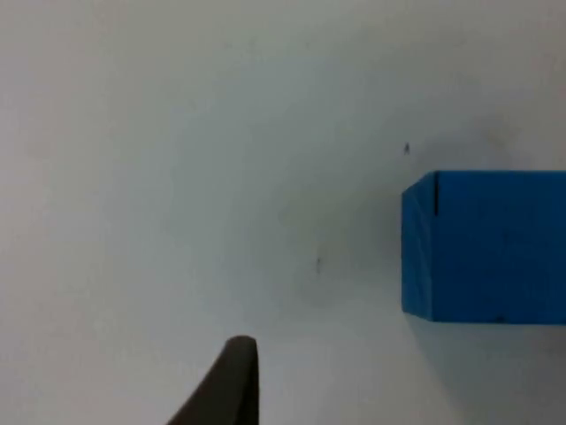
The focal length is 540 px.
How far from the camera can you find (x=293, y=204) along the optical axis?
0.220m

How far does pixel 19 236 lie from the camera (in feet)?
0.717

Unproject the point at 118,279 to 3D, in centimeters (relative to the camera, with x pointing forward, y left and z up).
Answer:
(21.6, 6.5, -2.1)

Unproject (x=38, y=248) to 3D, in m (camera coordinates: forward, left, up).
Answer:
(0.218, 0.098, -0.008)

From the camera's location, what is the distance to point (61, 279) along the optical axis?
0.216 m

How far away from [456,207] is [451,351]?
7.9 centimetres

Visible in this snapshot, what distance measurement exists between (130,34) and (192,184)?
0.069m

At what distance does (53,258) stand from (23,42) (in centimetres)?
9.2

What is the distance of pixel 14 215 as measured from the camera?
21.9 centimetres

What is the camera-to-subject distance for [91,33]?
0.751 feet

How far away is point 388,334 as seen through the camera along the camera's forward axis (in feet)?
0.702

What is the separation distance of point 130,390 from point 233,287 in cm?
5.6

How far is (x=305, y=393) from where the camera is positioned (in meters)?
0.211

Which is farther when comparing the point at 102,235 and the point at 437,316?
the point at 102,235

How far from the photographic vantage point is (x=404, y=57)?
0.746 ft

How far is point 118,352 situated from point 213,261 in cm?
5.1

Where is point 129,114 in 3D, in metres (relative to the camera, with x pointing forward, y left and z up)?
(0.225, 0.063, 0.047)

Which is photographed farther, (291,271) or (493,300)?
(291,271)

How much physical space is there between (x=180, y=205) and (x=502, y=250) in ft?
0.406

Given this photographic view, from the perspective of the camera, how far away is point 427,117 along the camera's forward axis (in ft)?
0.736
